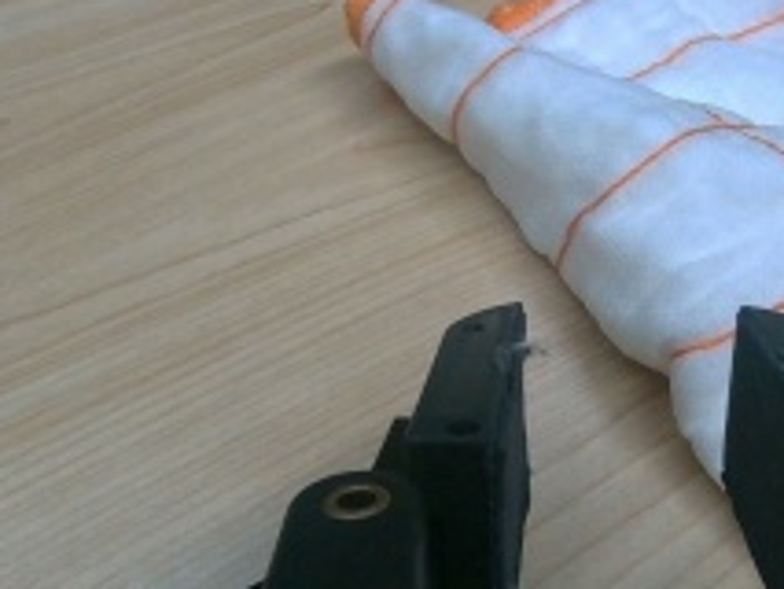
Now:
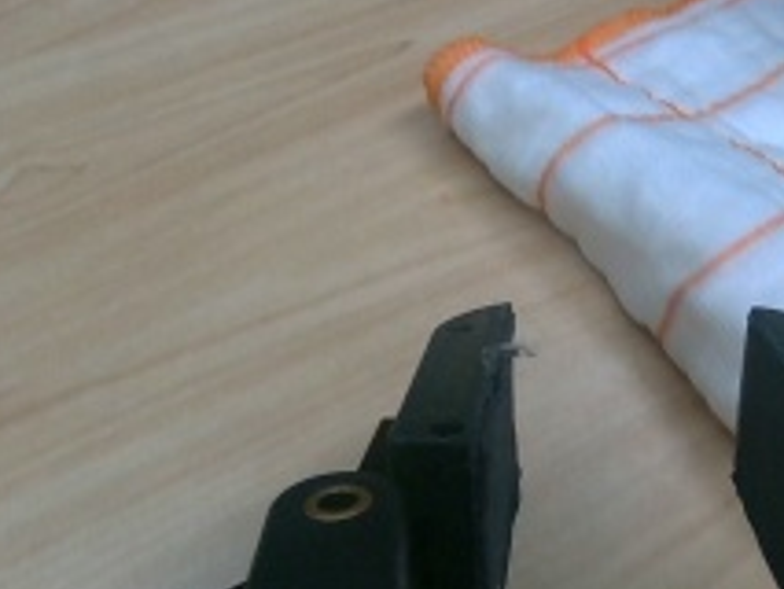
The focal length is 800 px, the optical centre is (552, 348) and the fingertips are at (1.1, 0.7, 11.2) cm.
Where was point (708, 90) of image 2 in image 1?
[617, 68]
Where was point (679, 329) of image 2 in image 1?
[573, 255]
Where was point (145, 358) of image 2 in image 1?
[67, 296]
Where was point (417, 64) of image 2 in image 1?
[337, 22]
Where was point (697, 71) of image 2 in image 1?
[606, 52]
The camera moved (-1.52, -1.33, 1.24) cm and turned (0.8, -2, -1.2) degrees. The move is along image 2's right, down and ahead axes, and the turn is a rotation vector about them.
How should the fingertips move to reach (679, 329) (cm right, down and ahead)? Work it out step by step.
Match in image 1: (573, 255)
Lens distortion: small
Corrected for the turn = (573, 255) rotated by (-0.8, 2, 1.2) degrees = (603, 267)
Disparity in x = 603 − 679 = -76 px
Pixels from centre = 603 − 552 = 51 px
Depth = (focal length × move right − pixels from centre × move ahead) ÷ disparity = (800 × (-1.52) − 51 × 1.24) ÷ (-76) = (-1216 − 63.24) ÷ (-76) = -1279.24 ÷ (-76) = 16.8 cm
Right of the camera = (x − centre x) × depth ÷ focal length = (679 − 552) × 16.8 ÷ 800 = 2.7 cm
Down from the camera = (y − centre y) × depth ÷ focal length = (329 − 348) × 16.8 ÷ 800 = -0.4 cm
Offset = (right, down, depth) − fingertips = (2.7, -0.4, 16.8) − (1.1, 0.7, 11.2) = (1.6, -1.1, 5.6) cm
Between the fingers? no
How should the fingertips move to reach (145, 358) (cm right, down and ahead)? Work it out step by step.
Match in image 1: (67, 296)
Lens distortion: small
Corrected for the turn = (67, 296) rotated by (-0.8, 2, 1.2) degrees = (106, 298)
Disparity in y = 298 − 358 = -60 px
Pixels from centre = 298 − 348 = -50 px
Depth = (focal length × move down − pixels from centre × move ahead) ÷ disparity = (800 × (-1.33) − (-50) × 1.24) ÷ (-60) = (-1064 − (-62)) ÷ (-60) = -1002 ÷ (-60) = 16.7 cm
Right of the camera = (x − centre x) × depth ÷ focal length = (145 − 552) × 16.7 ÷ 800 = -8.5 cm
Down from the camera = (y − centre y) × depth ÷ focal length = (358 − 348) × 16.7 ÷ 800 = 0.2 cm
Offset = (right, down, depth) − fingertips = (-8.5, 0.2, 16.7) − (1.1, 0.7, 11.2) = (-9.6, -0.5, 5.5) cm
Between the fingers? no
